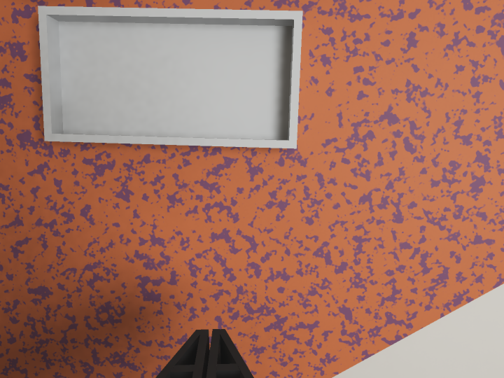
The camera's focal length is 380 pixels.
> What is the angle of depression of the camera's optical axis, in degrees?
82
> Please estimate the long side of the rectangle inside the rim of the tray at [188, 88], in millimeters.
86
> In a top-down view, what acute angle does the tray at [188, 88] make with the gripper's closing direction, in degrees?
2
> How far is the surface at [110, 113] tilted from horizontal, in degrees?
0
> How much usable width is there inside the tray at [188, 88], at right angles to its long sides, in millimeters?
41
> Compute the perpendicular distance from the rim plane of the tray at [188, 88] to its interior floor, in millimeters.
8
